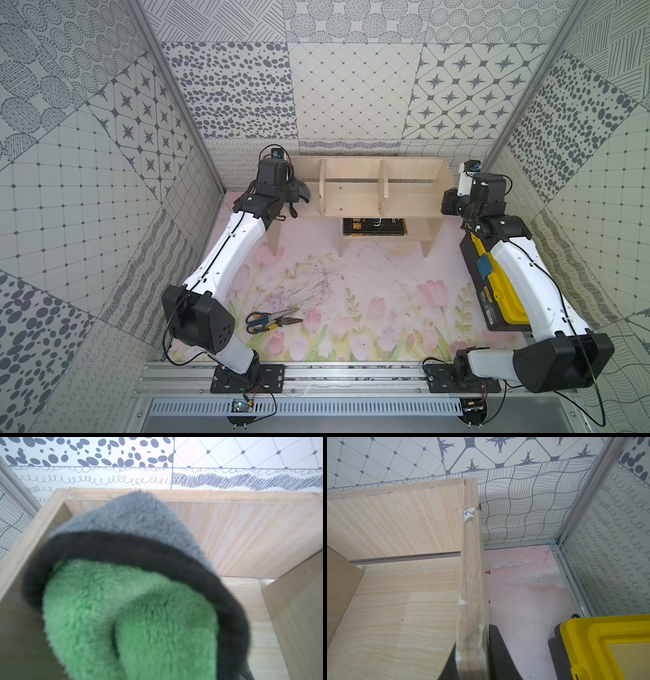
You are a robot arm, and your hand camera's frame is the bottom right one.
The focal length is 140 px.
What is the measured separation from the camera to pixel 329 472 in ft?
1.014

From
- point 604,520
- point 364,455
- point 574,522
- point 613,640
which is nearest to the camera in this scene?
point 613,640

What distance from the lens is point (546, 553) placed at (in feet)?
1.724

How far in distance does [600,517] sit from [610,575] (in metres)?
0.149

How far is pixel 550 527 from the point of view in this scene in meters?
0.526

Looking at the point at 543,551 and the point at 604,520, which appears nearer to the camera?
the point at 604,520

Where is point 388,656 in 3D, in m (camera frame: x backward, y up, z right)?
(-0.146, -0.103, -0.115)

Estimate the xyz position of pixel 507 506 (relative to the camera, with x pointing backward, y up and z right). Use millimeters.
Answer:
(-435, 153, 59)

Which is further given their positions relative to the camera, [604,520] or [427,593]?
[604,520]

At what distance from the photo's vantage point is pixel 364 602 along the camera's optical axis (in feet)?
0.588

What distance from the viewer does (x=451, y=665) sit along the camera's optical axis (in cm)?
6.1

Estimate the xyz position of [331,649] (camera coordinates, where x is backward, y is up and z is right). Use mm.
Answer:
(-152, -104, -194)

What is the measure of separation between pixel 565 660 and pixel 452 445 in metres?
0.465

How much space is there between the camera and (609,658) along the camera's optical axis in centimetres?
20.4

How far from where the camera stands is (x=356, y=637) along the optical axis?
15.8cm

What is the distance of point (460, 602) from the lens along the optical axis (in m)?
0.071

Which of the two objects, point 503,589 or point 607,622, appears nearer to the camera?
point 607,622

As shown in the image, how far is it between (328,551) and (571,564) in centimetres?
63.3

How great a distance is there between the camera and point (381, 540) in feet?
0.527

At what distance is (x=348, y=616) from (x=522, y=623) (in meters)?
0.377

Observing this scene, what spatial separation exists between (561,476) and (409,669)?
48.9 cm

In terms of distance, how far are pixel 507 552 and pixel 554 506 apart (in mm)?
208

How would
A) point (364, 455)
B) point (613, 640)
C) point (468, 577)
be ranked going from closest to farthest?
point (468, 577)
point (613, 640)
point (364, 455)
